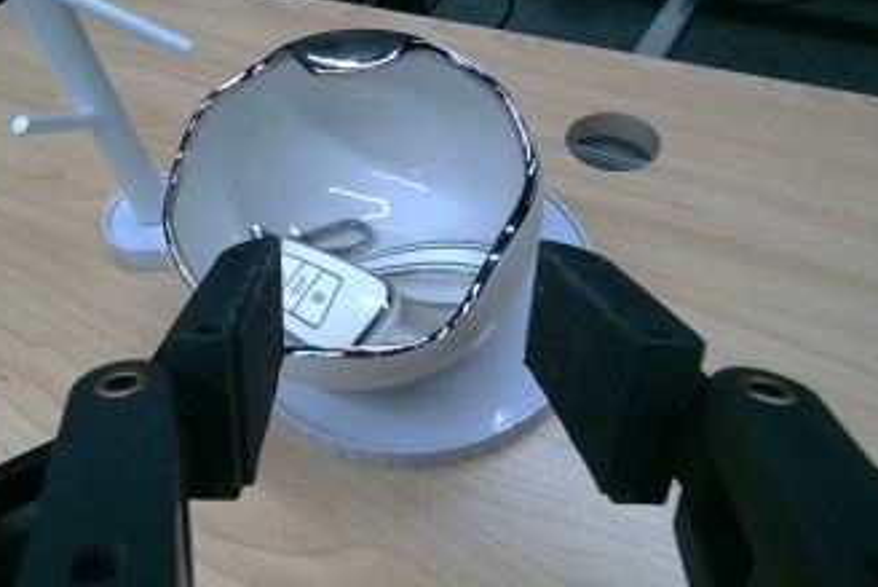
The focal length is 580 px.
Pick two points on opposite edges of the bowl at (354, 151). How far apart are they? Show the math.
Actual span ~ 13.1 cm
Edge pixels: (231, 79), (490, 323)
Span in the image = sqrt((490 - 231)**2 + (323 - 79)**2) = 356 px
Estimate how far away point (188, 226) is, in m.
0.214
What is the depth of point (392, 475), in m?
0.227
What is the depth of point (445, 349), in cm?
18.8
